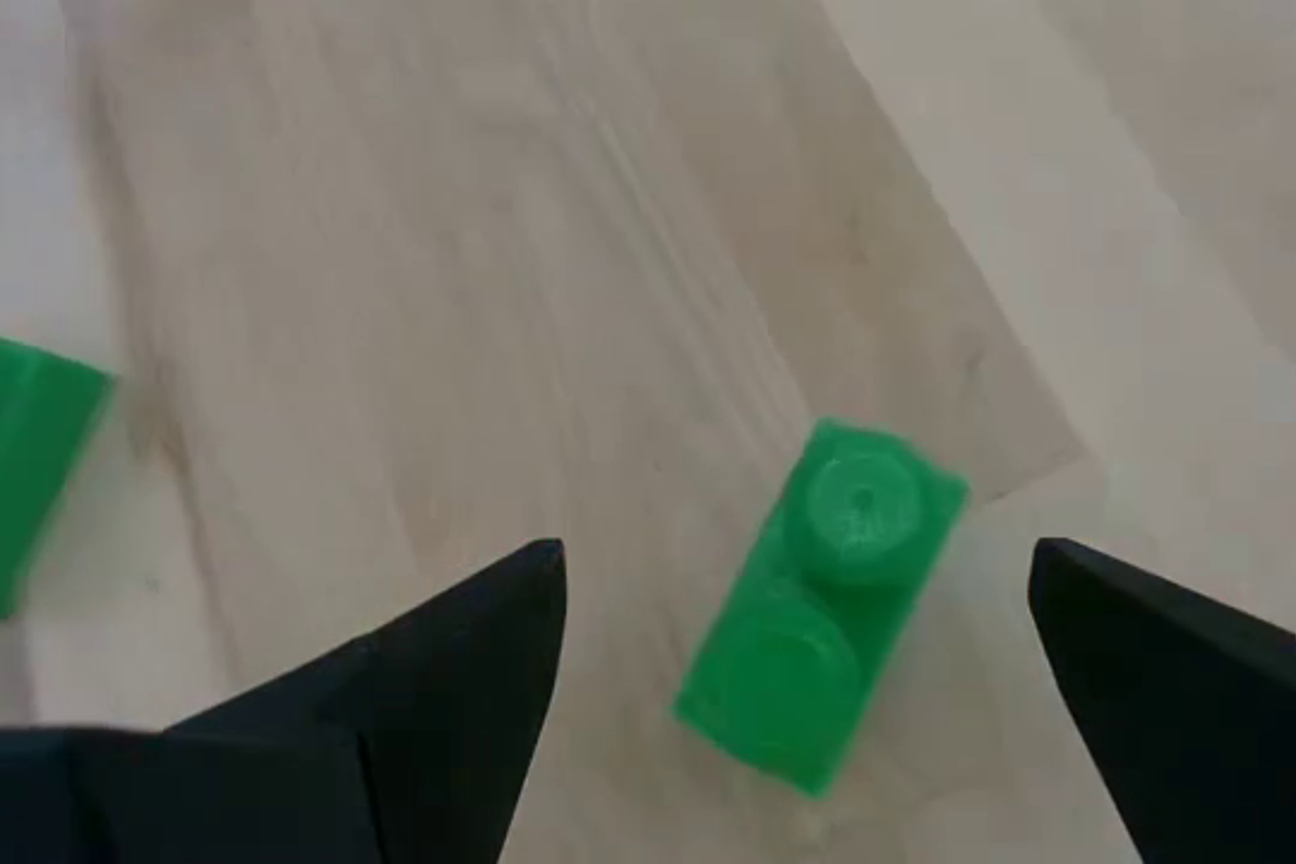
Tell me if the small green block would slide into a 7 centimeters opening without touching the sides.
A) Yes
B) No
A
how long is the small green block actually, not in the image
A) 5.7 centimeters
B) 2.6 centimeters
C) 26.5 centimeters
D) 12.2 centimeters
A
